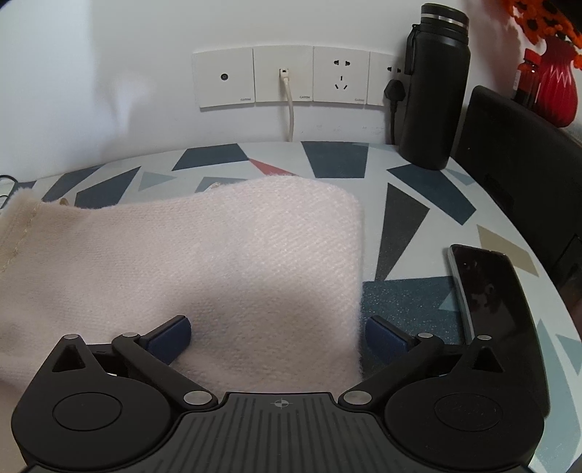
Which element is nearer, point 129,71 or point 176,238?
point 176,238

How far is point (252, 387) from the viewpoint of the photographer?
0.361 feet

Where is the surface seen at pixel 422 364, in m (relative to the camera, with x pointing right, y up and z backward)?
(0.044, -0.033, -0.069)

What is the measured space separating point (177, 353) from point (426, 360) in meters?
0.10

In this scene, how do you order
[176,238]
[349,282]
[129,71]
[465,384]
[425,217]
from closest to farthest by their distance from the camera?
[465,384] → [349,282] → [176,238] → [425,217] → [129,71]

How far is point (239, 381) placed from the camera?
4.40 inches

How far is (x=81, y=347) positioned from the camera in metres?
0.07

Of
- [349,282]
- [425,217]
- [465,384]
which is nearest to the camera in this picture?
[465,384]

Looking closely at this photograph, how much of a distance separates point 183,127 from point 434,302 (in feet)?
1.34

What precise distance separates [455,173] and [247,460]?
0.44 metres

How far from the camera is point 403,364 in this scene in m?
0.07

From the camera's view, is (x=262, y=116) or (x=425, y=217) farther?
(x=262, y=116)

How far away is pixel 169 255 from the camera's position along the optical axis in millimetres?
186

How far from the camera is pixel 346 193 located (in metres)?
0.20

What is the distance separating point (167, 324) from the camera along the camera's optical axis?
0.368 ft

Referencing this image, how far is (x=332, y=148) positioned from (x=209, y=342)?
1.112ft

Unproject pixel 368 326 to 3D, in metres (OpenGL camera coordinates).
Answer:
(0.044, -0.035, -0.123)

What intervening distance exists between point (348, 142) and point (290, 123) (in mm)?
96

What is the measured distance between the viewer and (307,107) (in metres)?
0.37

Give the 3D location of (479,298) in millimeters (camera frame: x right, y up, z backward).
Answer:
(159, -35, -169)

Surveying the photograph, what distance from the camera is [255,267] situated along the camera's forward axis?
162 mm

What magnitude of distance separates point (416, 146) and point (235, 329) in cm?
35.4

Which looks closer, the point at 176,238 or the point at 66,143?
the point at 176,238
